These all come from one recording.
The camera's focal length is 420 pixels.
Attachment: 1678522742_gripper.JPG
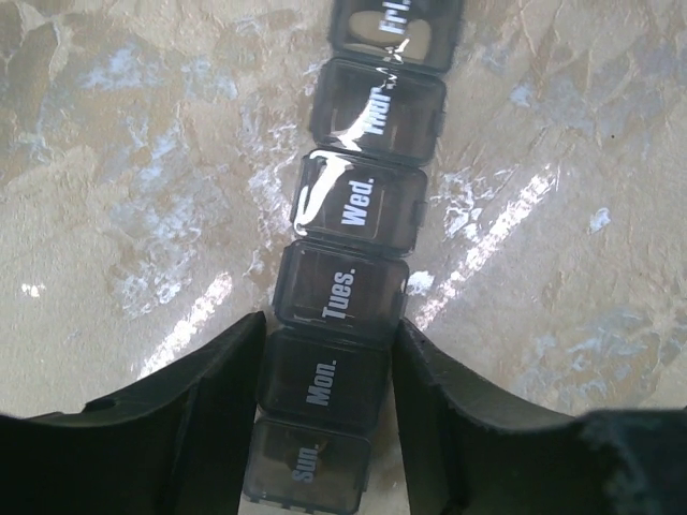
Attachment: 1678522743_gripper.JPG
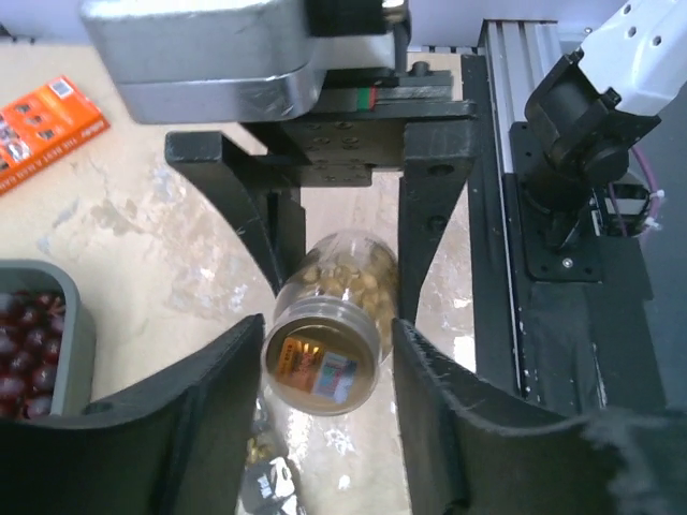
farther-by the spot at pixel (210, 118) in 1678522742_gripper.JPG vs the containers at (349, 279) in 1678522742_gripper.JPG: 2.1 cm
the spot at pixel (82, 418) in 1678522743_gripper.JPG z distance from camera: 6.4 cm
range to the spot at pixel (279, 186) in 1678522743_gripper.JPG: 18.5 cm
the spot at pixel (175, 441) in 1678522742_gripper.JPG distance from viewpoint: 6.5 cm
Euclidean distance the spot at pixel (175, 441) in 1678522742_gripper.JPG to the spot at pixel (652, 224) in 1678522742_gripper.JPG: 16.9 cm
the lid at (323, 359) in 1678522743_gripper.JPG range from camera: 13.7 cm
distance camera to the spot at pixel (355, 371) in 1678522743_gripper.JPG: 13.7 cm
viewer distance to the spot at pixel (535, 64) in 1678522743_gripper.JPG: 53.5 cm
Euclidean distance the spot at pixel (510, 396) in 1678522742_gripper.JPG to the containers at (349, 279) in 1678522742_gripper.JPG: 5.8 cm
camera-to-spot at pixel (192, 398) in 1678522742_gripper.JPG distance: 8.0 cm
